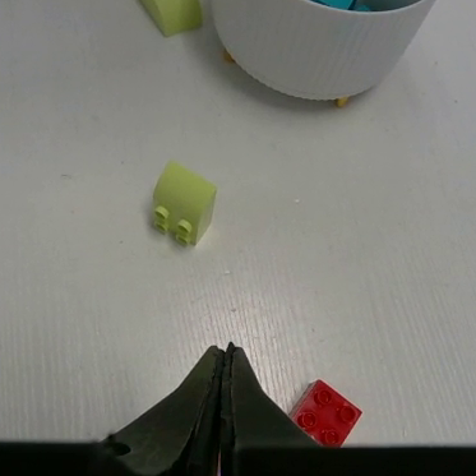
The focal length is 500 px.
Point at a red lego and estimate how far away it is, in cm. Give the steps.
Position in the image: (324, 414)
Edge pixels: (302, 397), (348, 432)
Apparent span = √((348 − 302)² + (432 − 397)²) = 58 px
Physical span ≈ 3.3 cm
Distance from the camera = focal length × physical span ÷ apparent span = 500 × 3.3 ÷ 58 = 28.4 cm
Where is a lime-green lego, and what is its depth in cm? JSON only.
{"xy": [185, 194], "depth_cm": 28.5}
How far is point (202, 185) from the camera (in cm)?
28.3
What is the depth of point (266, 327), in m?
0.313
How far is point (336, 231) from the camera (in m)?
0.340
